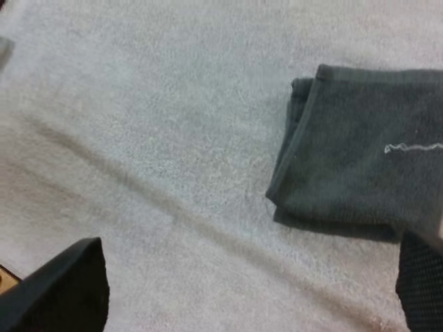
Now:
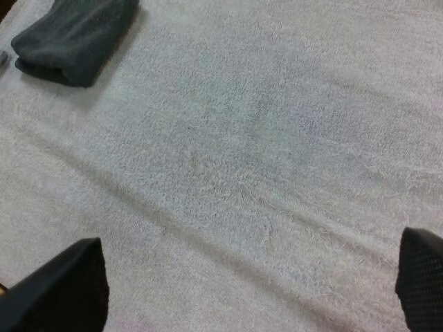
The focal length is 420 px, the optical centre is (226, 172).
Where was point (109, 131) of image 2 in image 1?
[116, 118]
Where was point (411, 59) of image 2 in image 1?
[427, 33]
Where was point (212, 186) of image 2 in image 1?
[221, 173]
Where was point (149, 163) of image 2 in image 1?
[157, 151]
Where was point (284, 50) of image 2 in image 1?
[293, 27]
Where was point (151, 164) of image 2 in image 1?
[159, 151]
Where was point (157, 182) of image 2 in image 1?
[166, 170]
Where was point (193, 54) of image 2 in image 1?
[198, 35]
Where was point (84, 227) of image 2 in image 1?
[95, 217]
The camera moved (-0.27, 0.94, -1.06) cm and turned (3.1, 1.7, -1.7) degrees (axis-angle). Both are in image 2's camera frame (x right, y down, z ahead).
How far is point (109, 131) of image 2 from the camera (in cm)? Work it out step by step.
In image 1: (116, 118)
Lens distortion: small
With the camera's turn undone = (116, 118) rotated by (-3.1, -1.7, 1.7) degrees = (105, 137)
Parallax in y = 137 - 131 = 6 px, too small to triangulate
Estimated depth ~ 51.8 cm
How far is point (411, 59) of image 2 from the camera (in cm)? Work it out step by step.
In image 1: (427, 33)
Lens distortion: small
With the camera's turn undone = (427, 33) rotated by (-3.1, -1.7, 1.7) degrees = (412, 65)
Parallax in y = 65 - 59 = 6 px, too small to triangulate
Estimated depth ~ 43.1 cm
